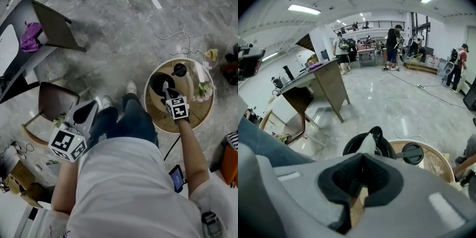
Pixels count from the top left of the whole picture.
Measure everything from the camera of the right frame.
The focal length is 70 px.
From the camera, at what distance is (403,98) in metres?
1.118

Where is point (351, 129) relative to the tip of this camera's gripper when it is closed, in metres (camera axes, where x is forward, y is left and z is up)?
(0.853, 0.069, -0.092)

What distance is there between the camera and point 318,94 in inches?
48.92

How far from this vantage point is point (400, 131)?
776 millimetres

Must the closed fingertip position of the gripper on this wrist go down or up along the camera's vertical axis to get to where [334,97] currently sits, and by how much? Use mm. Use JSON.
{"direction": "up", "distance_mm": 315}

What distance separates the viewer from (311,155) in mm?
834

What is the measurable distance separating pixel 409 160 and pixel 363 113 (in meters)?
0.934

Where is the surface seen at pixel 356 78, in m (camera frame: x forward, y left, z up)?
(2.083, 0.036, 1.303)

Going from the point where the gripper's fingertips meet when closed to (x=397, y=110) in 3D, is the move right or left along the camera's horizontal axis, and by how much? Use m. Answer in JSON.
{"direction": "right", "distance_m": 0.643}

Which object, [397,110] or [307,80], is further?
[397,110]

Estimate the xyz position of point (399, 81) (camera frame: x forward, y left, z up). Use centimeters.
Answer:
(155.2, -113.3, 103.1)

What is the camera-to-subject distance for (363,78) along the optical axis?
2.002 meters

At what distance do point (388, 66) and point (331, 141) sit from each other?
9.811ft

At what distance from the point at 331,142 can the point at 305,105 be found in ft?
2.855

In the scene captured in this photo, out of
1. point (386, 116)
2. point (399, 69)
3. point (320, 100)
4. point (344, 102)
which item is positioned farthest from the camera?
point (399, 69)

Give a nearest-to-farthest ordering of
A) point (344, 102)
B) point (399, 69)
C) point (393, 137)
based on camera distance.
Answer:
point (393, 137) → point (344, 102) → point (399, 69)

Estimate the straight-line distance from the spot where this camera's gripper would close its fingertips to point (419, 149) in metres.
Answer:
0.267

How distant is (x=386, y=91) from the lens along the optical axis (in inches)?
52.77

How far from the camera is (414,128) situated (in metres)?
0.751

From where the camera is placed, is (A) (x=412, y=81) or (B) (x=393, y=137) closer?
(B) (x=393, y=137)

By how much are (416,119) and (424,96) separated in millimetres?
759

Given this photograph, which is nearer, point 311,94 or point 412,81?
point 311,94

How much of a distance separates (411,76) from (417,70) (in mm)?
1164

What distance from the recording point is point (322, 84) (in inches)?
22.92

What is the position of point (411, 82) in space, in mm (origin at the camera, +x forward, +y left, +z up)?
(1445, -1467, 1014)

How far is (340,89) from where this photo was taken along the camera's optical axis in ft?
3.023

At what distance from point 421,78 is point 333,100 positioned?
105.83 inches
